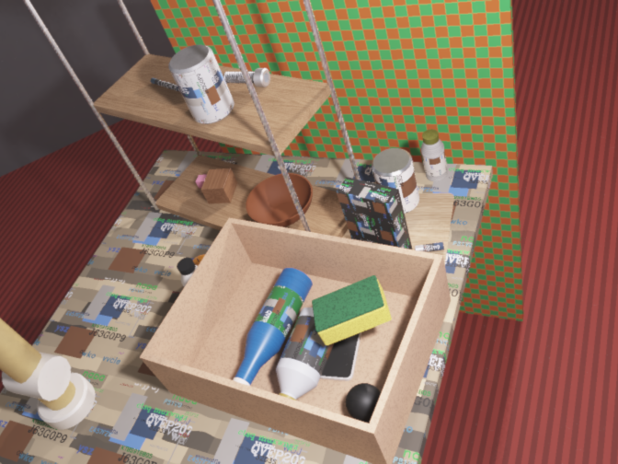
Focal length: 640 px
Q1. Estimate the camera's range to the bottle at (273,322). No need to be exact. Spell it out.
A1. One hundred six centimetres.

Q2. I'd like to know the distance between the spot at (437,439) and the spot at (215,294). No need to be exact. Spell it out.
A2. Ninety-five centimetres.

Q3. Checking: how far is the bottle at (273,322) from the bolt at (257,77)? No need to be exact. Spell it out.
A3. Forty-one centimetres.

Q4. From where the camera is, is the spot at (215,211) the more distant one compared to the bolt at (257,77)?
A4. Yep.

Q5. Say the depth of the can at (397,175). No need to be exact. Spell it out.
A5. One hundred fifteen centimetres.

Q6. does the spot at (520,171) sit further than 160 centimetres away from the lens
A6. Yep.

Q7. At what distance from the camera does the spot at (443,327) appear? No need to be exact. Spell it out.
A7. One hundred four centimetres.

